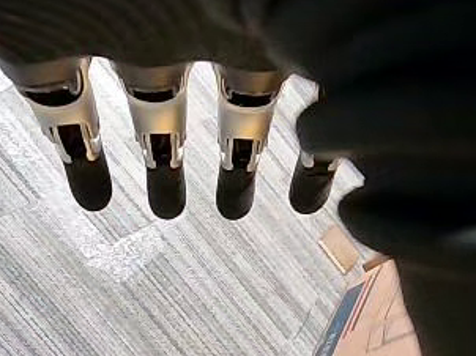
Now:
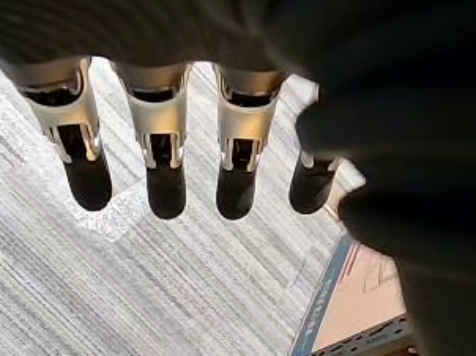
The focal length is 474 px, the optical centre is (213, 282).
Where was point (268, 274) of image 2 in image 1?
[272, 324]
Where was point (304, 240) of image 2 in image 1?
[310, 291]
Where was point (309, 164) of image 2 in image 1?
on the gripper
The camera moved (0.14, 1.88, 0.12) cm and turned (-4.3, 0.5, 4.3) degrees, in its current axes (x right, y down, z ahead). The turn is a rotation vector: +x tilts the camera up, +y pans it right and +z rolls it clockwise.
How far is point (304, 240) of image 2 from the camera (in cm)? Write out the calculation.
Match in image 1: (310, 291)
Lens distortion: small
Corrected for the turn = (310, 291) rotated by (4.3, -0.5, -4.3) degrees = (305, 248)
Disparity in y = 248 - 240 = 8 px, too small to triangulate
Estimated depth ≈ 105.4 cm
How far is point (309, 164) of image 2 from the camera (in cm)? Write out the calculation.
Match in image 1: it moves with the camera, so can't triangulate
Estimated depth ≈ 14.2 cm
